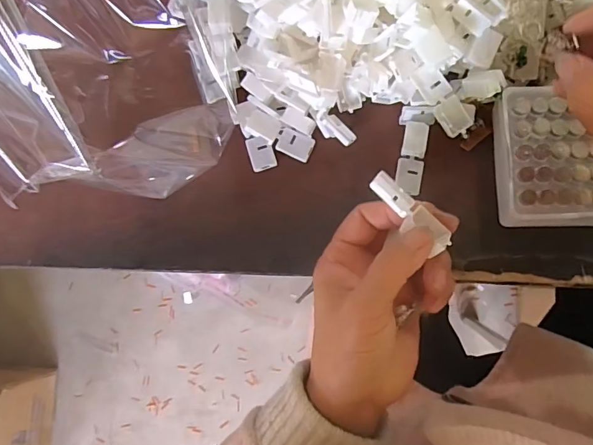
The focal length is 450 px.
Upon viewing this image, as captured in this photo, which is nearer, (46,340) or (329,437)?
(329,437)

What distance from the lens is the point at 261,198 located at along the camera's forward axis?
353mm

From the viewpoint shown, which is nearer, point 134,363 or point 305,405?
point 305,405

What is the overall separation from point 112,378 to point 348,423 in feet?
3.199

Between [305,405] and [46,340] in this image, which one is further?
[46,340]

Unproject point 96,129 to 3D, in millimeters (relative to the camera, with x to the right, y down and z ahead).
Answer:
(-160, -75, 360)

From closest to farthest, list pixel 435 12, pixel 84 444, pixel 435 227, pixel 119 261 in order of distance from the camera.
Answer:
pixel 435 227 < pixel 435 12 < pixel 119 261 < pixel 84 444

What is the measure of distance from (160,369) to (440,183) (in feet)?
3.076

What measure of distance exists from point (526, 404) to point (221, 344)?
0.796 meters

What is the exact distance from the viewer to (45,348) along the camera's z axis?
117.5 centimetres

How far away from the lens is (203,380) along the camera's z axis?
1065mm

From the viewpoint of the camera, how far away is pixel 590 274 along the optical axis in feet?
1.054

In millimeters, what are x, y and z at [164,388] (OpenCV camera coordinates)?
(-309, 389, 1075)

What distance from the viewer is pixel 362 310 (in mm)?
245

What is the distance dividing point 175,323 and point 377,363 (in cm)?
91.4

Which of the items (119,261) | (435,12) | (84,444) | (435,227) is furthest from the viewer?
(84,444)

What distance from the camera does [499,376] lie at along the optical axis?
1.307ft

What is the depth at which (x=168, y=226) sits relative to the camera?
1.187 ft

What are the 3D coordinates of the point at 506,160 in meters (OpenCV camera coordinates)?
(0.149, -0.044, 0.312)

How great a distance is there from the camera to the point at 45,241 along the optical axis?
361 millimetres

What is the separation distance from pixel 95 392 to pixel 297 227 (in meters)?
0.954

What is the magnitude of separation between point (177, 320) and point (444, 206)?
879 millimetres

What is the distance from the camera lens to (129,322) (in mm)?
1099
